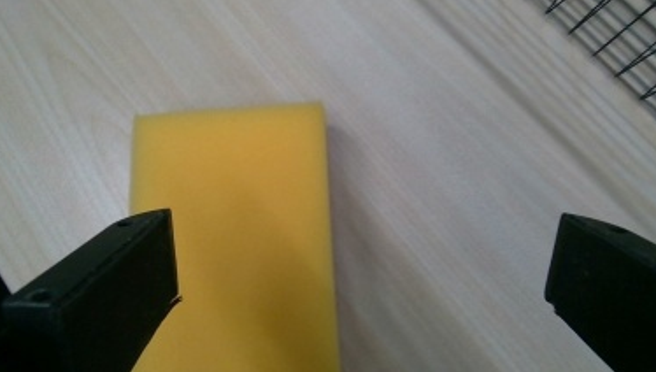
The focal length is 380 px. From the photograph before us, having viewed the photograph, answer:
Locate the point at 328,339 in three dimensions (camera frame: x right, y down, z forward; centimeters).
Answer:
(0.0, 4.9, 11.9)

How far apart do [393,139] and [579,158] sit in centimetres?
7.6

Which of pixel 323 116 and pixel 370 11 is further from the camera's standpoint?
pixel 370 11

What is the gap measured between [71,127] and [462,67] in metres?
0.175

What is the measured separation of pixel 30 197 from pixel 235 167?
10.5 cm

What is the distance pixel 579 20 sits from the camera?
0.551 feet

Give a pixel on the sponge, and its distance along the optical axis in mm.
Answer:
(237, 246), 125 mm

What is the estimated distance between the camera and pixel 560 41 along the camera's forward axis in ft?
0.547

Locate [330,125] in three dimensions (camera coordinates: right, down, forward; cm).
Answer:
(0.1, -2.6, 16.4)

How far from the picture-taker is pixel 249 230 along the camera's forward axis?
12.6 centimetres

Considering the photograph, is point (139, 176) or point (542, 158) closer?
point (139, 176)

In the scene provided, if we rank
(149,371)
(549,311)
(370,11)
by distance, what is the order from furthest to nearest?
(370,11)
(549,311)
(149,371)

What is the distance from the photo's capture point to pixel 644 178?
15.4 cm

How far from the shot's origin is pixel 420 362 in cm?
14.4

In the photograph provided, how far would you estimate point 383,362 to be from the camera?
14.5cm

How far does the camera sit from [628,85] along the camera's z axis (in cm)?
16.2

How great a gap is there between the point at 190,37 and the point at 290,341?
139 millimetres

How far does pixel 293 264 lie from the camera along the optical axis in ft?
0.406
